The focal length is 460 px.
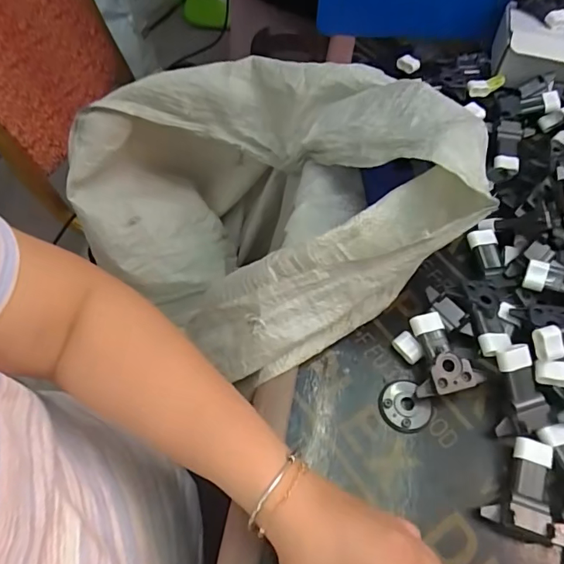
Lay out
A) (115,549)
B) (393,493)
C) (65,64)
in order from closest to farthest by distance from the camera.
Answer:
(115,549), (393,493), (65,64)

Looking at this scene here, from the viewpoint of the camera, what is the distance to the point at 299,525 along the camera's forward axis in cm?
26.6

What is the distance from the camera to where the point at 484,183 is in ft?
1.16

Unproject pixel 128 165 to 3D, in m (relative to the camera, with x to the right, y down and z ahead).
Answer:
(-0.219, -0.166, 0.659)

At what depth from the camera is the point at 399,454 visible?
1.172ft

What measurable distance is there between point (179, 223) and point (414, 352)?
0.42 m

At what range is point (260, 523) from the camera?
275 millimetres

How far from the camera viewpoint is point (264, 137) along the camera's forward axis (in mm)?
583

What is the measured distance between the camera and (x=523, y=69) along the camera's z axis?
55.5 cm

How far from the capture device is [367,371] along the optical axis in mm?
392

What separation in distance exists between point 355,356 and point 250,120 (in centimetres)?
34.2

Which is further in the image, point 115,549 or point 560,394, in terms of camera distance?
point 560,394

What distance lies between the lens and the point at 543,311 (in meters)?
0.38

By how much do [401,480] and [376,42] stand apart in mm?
538

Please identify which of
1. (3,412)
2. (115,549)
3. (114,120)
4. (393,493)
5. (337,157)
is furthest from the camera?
(114,120)

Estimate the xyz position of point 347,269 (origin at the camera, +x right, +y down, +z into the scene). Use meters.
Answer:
(0.051, -0.010, 0.358)

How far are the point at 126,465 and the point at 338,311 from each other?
21.3 cm

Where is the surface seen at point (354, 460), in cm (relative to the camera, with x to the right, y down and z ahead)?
(5.6, 13.7, 35.6)

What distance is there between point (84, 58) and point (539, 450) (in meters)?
0.91

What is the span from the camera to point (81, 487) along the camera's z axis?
31.6 cm

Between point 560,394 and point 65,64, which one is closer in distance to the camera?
point 560,394

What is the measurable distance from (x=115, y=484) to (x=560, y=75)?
0.64 meters

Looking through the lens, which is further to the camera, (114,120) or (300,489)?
(114,120)
